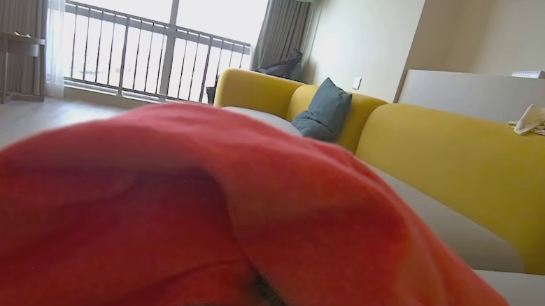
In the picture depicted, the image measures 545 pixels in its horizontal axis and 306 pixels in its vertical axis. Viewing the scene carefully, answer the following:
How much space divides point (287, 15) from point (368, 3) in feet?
3.972

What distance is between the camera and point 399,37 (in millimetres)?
2245

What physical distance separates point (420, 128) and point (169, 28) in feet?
9.469

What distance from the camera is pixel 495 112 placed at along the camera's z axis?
147.2 cm

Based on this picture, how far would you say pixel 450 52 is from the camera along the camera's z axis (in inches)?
86.31

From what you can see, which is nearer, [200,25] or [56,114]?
[56,114]

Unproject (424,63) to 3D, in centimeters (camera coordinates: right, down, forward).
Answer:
(93.0, -54.7, 219.3)

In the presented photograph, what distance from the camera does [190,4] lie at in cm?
352.6

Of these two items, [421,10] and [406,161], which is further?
[421,10]

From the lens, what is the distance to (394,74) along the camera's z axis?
222.7 cm

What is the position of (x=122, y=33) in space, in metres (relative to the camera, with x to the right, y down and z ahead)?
(-1.514, -1.212, 3.393)

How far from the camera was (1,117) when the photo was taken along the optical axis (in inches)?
86.24

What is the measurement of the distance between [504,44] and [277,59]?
226.8 centimetres

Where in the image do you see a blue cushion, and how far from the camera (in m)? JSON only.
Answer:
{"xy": [325, 108], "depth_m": 2.005}

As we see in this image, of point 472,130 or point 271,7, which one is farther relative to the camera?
point 271,7

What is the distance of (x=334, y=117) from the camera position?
1935 mm

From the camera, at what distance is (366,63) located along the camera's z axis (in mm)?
2542

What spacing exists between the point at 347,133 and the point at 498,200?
0.927m
